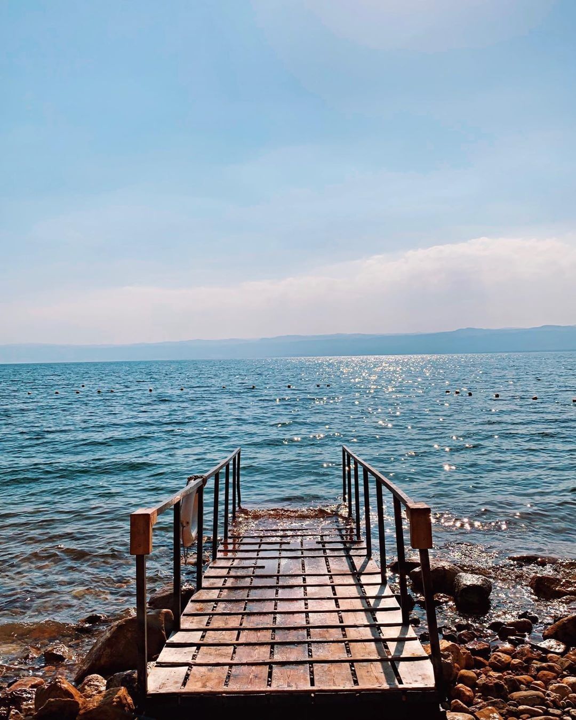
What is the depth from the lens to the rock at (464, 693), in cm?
478.9
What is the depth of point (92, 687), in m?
5.133
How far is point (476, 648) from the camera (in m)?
5.844
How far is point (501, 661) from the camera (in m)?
5.520
